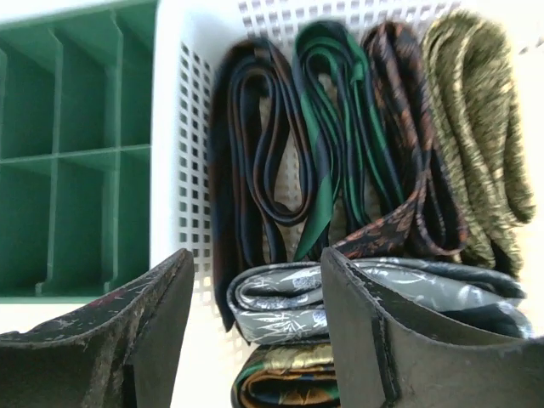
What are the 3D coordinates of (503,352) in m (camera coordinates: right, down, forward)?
(0.027, 0.017, 0.042)

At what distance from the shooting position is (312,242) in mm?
259

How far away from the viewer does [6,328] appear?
365 mm

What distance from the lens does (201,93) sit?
0.887 feet

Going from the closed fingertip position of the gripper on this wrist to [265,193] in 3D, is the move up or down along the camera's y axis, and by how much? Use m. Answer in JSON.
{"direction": "up", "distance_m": 0.030}

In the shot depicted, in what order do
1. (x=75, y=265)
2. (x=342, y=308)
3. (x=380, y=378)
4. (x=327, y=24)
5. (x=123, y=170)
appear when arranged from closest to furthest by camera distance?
(x=380, y=378) < (x=342, y=308) < (x=327, y=24) < (x=123, y=170) < (x=75, y=265)

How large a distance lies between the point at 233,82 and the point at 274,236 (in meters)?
0.124

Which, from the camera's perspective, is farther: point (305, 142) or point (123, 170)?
point (123, 170)

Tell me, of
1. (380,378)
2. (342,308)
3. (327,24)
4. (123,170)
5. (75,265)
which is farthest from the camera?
(75,265)

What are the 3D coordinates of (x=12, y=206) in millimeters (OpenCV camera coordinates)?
(-229, 3, 317)

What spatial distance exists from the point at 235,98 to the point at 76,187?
0.159m

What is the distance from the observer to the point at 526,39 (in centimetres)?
23.1

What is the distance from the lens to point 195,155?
0.264 meters

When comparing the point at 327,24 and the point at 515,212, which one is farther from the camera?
the point at 327,24

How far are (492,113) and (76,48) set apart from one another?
0.335 meters

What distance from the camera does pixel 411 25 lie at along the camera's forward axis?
26.7 cm

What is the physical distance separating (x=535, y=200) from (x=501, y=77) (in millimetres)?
83

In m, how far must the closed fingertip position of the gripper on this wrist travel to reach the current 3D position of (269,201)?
0.134

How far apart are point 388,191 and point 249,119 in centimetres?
11.9

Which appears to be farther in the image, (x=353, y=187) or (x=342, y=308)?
(x=353, y=187)

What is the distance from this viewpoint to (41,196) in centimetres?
34.3

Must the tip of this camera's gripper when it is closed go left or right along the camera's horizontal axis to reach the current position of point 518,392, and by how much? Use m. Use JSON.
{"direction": "right", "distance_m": 0.034}

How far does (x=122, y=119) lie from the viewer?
0.290m

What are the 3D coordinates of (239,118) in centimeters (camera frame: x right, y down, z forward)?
(-2.5, -6.6, 28.3)

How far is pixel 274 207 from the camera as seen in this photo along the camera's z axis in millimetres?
281

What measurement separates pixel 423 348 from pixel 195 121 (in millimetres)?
237

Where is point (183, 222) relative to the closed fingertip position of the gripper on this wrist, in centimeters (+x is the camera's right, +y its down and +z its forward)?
(-5.4, -0.9, 9.9)
